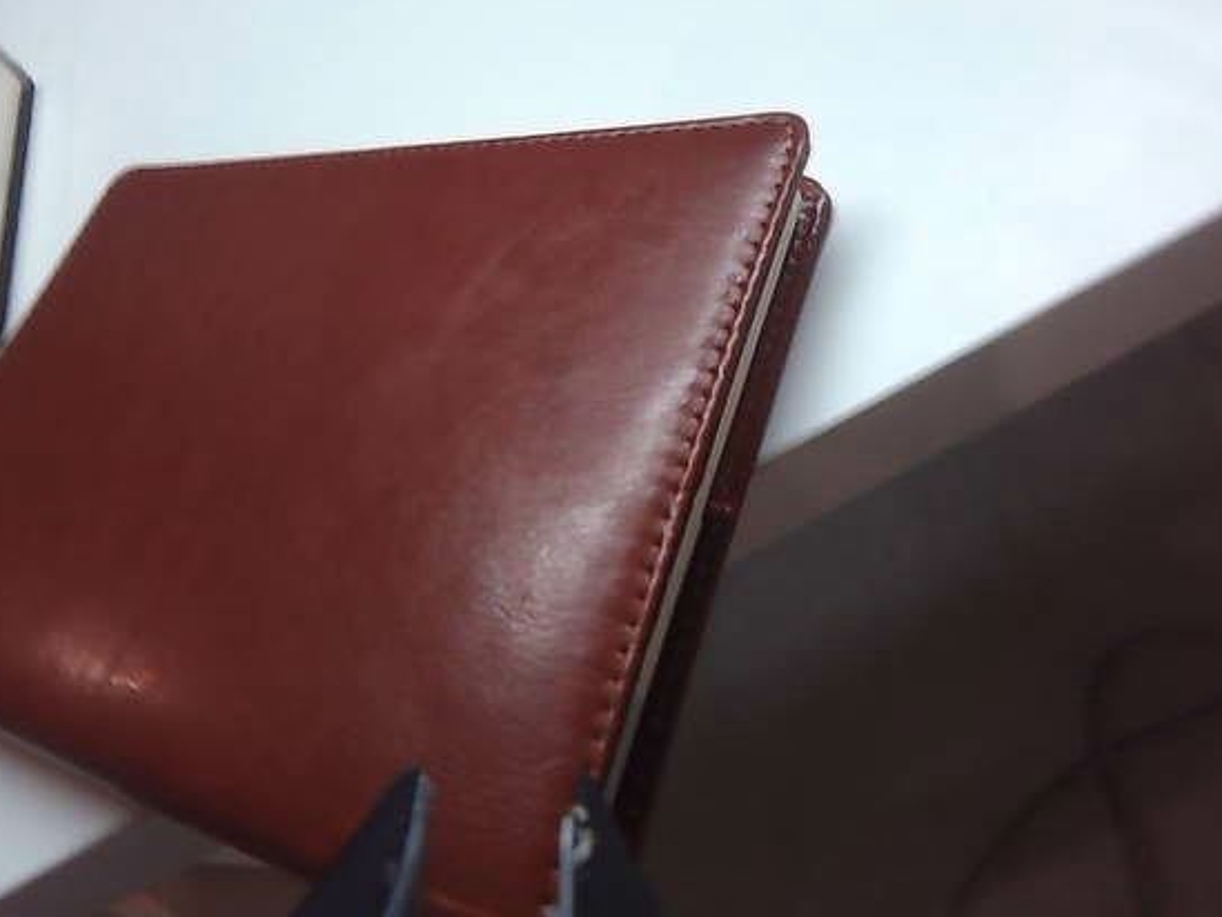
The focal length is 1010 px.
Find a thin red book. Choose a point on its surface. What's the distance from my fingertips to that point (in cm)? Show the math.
Where the fingertips would meet: at (490, 773), depth ≈ 9.6 cm
Thin red book: at (375, 495), depth ≈ 18.5 cm
Forward = object depth - fingertip depth = 18.5 - 9.6 = 8.9 cm
Right of the fingertips ≈ -2.9 cm
Down from the fingertips ≈ -1.6 cm
Distance = sqrt(forward^2 + right^2 + down^2) = sqrt(8.9^2 + (-2.9)^2 + (-1.6)^2) = 9.5 cm
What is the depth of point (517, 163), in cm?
22.2
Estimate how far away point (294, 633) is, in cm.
17.6
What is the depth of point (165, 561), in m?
0.20
